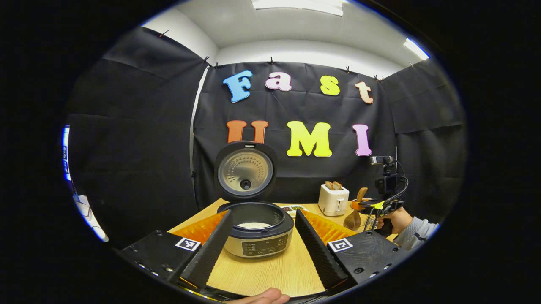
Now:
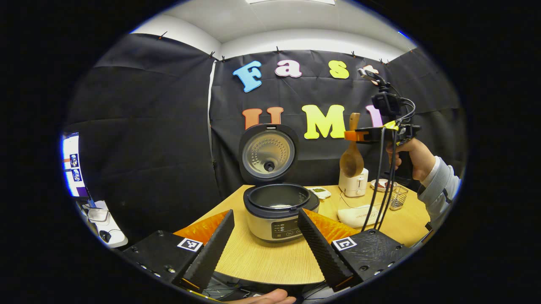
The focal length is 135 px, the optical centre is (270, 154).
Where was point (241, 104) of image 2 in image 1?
[226, 115]
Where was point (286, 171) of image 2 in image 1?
[263, 190]
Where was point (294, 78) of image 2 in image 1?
[283, 92]
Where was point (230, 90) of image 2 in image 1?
[218, 99]
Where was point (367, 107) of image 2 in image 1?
[353, 126]
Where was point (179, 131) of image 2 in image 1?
[162, 136]
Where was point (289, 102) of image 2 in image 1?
[275, 116]
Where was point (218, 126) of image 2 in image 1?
[201, 136]
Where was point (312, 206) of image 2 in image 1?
[286, 228]
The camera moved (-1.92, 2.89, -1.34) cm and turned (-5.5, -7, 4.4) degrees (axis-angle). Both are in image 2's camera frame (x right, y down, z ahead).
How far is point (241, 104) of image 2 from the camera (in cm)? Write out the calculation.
In image 1: (226, 115)
Lens distortion: too large to triangulate
Depth ~ 96.1 cm
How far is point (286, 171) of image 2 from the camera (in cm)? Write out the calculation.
In image 1: (263, 190)
Lens distortion: too large to triangulate
Depth ~ 52.5 cm
